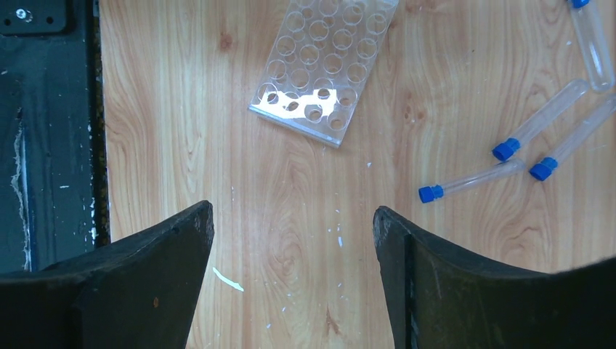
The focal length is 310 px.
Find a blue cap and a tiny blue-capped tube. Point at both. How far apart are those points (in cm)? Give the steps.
Blue cap: pixel (542, 170), depth ≈ 24.2 cm
Tiny blue-capped tube: pixel (563, 99), depth ≈ 24.3 cm
Difference across the image ≈ 5.8 cm
Depth difference = 24.3 - 24.2 = 0.1 cm
Straight-line distance = sqrt(difference across the image^2 + depth difference^2) = sqrt(5.8^2 + 0.1^2) = 5.8 cm
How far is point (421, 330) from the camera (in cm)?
8.7
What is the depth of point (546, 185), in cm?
25.2
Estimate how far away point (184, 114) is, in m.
0.275
